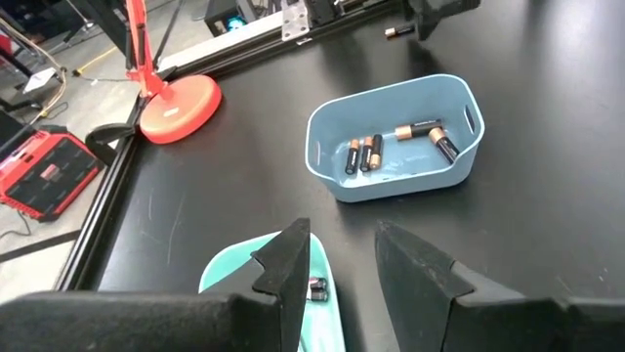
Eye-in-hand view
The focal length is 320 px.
Input: Give me the depth of the point at (252,242). A rough figure will do.
Output: ~10 inches
Input: If I drew a straight line from the blue tray seen at (395,147) to the point at (402,58), how long would it be? A rough figure will do.
Output: ~7 inches
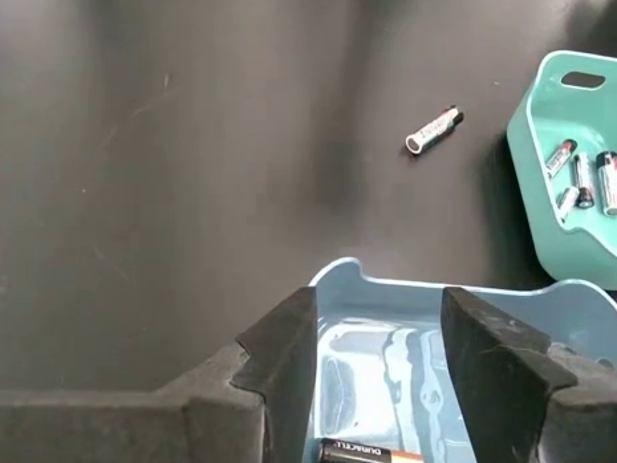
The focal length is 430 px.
Input: Give me the depth of the point at (587,143). A rough figure will do.
Output: ~12 inches
Input: If I drew a straight line from the desk seen at (145,178) to the point at (268,41), how long would it be? A rough figure will do.
Output: ~6 inches
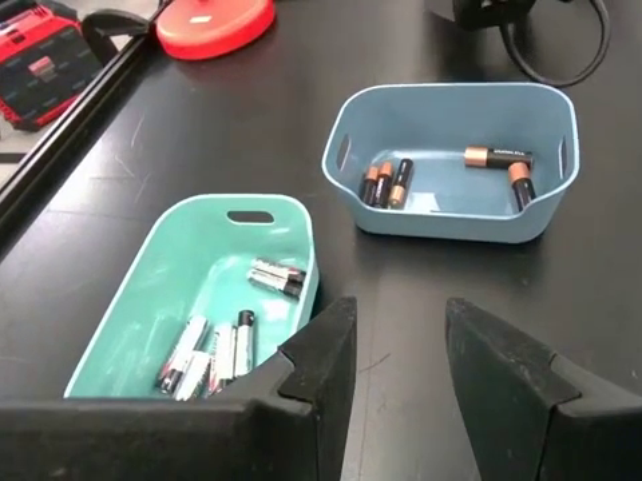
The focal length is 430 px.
Input: Give me the depth of the teal tray seen at (198,314). A rough figure will do.
Output: ~12 inches
Input: If I drew a straight line from the teal tray seen at (198,314) to the blue tray seen at (456,159), how long would it be? A rough figure will do.
Output: ~9 inches
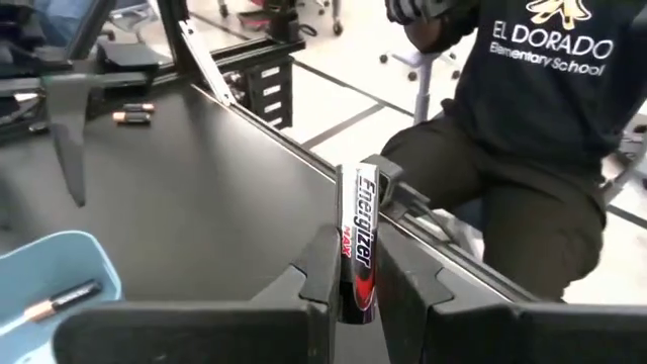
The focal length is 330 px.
Input: Give me the depth of the point at (362,175). A rough figure will do.
Output: ~4 inches
Input: If I drew a straight line from the upright silver battery seen at (361,243) to the point at (122,236), how long would it be? A rough figure will do.
Output: ~13 inches
